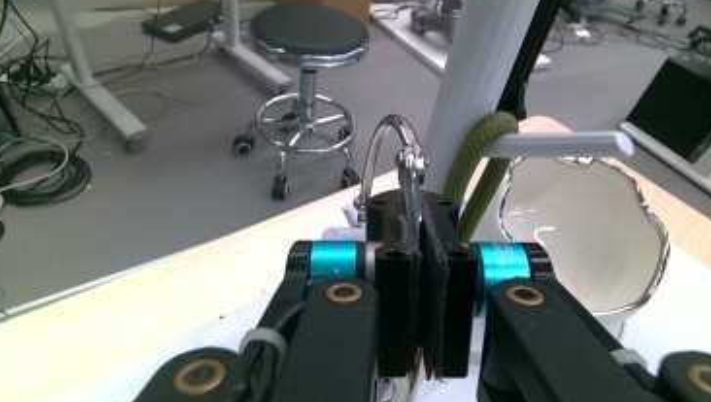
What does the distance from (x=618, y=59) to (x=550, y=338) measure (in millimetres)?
3046

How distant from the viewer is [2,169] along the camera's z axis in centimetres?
121.0

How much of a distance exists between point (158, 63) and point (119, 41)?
0.247 meters

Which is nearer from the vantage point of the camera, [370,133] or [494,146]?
[494,146]

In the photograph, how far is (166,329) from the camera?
287 millimetres

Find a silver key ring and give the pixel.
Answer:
[395, 158]

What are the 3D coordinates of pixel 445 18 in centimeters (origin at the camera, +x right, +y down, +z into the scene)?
(43.8, -88.4, 203.6)

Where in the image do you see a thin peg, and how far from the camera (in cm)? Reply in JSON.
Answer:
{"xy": [562, 144], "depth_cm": 11.7}

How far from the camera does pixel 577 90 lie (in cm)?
212.4

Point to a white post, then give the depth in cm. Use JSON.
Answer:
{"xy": [484, 63], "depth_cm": 12.5}

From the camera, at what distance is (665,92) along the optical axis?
1.692m

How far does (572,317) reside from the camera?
0.065m

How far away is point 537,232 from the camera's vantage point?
1.101 feet

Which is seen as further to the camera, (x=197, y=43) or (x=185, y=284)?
(x=197, y=43)

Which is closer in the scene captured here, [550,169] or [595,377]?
[595,377]

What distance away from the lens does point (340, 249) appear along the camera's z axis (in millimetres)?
88

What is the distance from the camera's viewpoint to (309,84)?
1.253 metres

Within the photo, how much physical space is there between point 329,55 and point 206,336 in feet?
2.912

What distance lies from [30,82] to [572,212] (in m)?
1.773

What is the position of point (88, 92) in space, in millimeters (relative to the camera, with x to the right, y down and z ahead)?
(-898, -366, 1440)
